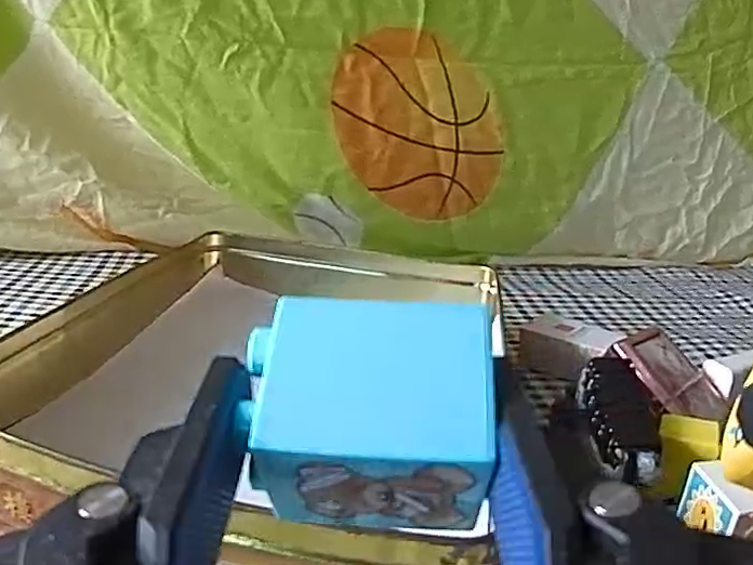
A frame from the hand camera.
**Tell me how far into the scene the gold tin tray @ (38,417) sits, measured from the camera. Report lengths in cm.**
approx. 25.1 centimeters

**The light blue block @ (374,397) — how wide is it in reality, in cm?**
approx. 3.7 centimeters

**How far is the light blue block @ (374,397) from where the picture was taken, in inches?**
approx. 4.0 inches

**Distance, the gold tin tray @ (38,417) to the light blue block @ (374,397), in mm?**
approx. 214 millimeters

